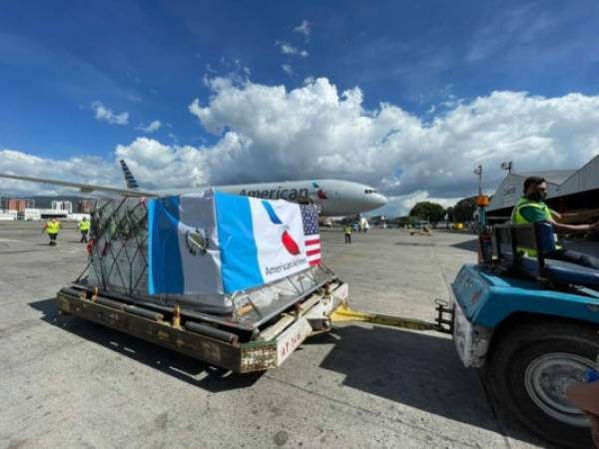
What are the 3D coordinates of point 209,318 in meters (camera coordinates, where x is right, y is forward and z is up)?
(-1.02, 3.16, -1.07)

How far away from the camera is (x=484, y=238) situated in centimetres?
383

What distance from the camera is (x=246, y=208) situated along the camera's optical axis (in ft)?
11.5

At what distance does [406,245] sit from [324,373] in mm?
16556

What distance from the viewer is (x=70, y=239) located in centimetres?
1958

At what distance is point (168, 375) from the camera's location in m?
3.15

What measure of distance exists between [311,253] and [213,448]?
10.5ft

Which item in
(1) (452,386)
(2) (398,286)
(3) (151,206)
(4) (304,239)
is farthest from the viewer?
(2) (398,286)

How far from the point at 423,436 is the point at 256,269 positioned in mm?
2296

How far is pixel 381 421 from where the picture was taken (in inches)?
96.1

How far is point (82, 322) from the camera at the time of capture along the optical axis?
475 centimetres

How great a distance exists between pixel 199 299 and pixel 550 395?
3.49 meters

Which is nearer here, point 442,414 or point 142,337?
point 442,414

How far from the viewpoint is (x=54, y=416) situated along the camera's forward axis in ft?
8.27

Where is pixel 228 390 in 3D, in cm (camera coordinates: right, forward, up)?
(-74, 288, -171)

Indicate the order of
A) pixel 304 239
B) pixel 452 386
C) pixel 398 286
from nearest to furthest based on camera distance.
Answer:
pixel 452 386 < pixel 304 239 < pixel 398 286

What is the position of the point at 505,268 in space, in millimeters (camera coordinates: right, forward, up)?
(2218, 3010, -478)

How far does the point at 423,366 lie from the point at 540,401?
4.05 ft

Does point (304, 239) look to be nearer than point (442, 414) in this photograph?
No

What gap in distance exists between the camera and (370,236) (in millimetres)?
27719

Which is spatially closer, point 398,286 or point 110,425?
point 110,425

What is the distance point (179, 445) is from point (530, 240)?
11.3ft

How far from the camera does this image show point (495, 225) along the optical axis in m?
3.33
